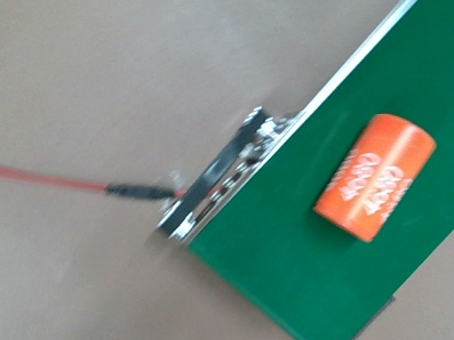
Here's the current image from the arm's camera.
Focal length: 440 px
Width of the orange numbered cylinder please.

1.8 in

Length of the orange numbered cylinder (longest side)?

3.5 in

